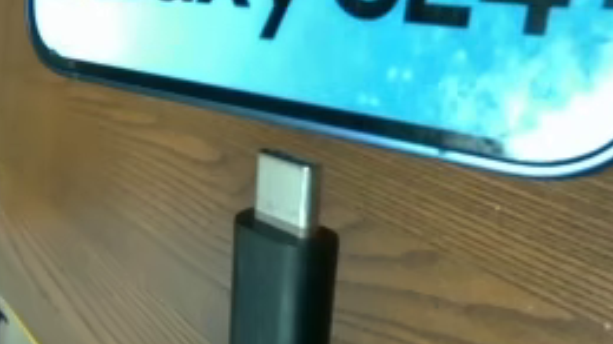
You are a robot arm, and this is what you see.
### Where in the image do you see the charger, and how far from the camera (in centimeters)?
<286, 312>, 8 cm

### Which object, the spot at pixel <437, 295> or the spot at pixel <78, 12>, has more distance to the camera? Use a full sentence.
Between the spot at pixel <437, 295> and the spot at pixel <78, 12>, the object deeper in the scene is the spot at pixel <437, 295>.

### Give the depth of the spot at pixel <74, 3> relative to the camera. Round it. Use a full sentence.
The distance between the camera and the spot at pixel <74, 3> comes out to 9 cm.

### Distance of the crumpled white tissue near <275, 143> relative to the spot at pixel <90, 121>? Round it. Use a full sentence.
I can't find the crumpled white tissue in this picture.

